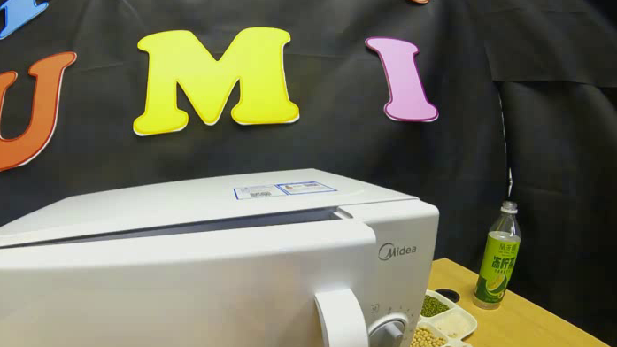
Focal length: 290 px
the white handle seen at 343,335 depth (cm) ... 11.9
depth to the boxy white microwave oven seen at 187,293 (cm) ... 11.7
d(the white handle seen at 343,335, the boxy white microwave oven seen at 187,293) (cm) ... 8.3
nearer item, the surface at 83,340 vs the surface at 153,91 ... surface at 83,340
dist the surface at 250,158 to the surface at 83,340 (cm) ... 50.4
